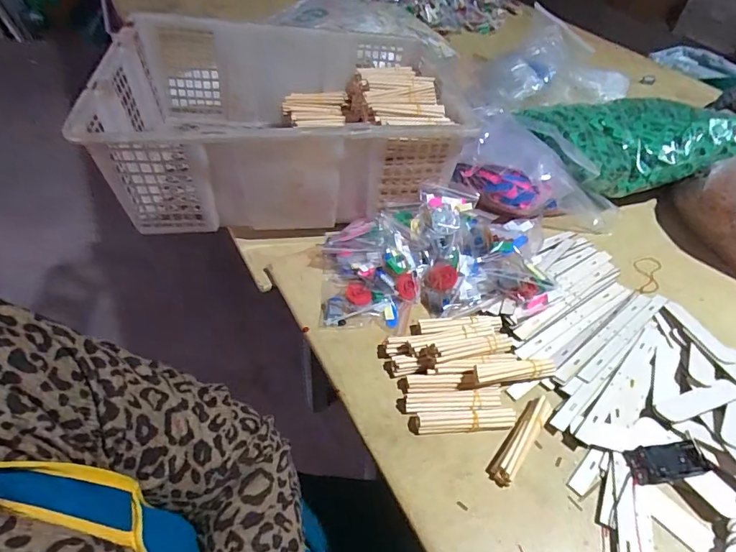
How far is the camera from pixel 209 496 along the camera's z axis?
319mm

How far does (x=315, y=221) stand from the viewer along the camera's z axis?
636mm

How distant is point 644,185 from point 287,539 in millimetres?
684

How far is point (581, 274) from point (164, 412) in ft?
1.73

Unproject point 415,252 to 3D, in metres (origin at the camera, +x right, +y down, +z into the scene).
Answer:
(0.063, -0.031, 0.595)

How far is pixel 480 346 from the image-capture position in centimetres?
50.1

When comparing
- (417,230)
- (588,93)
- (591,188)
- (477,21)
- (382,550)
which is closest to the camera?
(417,230)

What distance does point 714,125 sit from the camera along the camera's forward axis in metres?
0.68

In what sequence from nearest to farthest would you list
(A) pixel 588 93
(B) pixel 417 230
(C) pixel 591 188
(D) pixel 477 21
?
(B) pixel 417 230
(C) pixel 591 188
(A) pixel 588 93
(D) pixel 477 21

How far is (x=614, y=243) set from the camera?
67.0 centimetres

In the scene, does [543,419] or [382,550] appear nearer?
[543,419]

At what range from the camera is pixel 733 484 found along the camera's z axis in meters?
0.42

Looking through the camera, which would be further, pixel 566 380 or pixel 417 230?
pixel 417 230

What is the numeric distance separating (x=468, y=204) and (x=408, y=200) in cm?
8.4

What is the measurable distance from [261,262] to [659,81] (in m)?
1.08

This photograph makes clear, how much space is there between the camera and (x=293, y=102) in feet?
2.50

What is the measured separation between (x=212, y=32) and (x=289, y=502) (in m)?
0.71

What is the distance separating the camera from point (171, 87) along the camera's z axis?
29.84 inches

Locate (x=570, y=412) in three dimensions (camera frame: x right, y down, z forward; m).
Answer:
(0.216, 0.145, 0.476)

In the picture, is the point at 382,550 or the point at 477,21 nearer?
the point at 382,550

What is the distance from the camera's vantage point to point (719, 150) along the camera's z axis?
67.8 centimetres

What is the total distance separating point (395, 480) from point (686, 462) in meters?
0.28

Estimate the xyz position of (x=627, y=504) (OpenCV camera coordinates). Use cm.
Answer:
(24.2, 21.4, 41.8)
